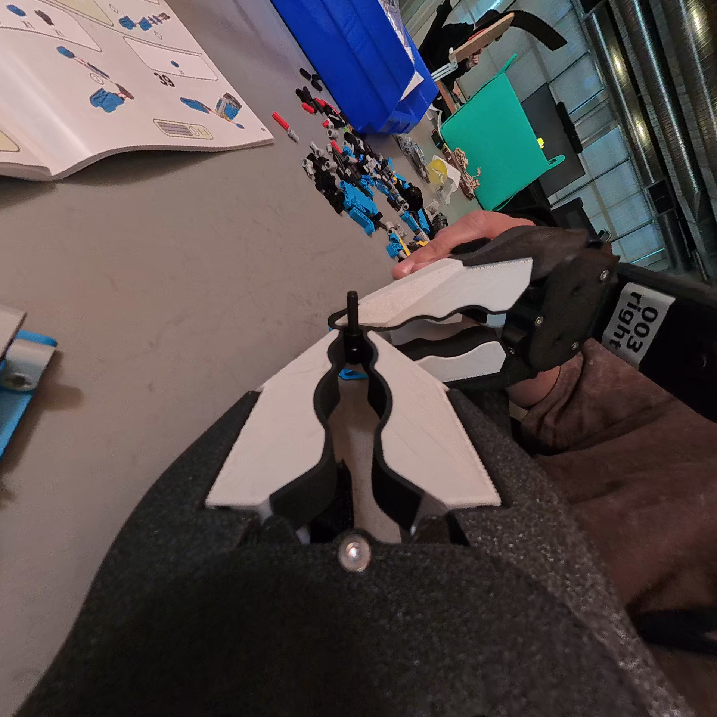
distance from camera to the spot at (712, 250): 4248 millimeters
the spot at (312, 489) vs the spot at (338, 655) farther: the spot at (312, 489)
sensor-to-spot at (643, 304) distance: 153 millimeters
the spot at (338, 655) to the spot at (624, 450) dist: 387 millimeters
